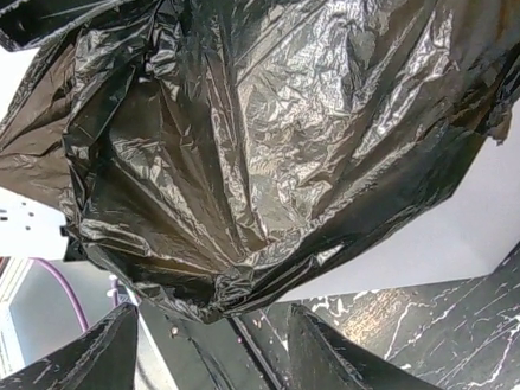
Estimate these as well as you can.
For the trash bag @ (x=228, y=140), what's the left/right correction for the gripper (cm)?

right by 0.5

Tool tip moves 5.3 cm along its heading. Still short of the trash bag afterwards?

Yes

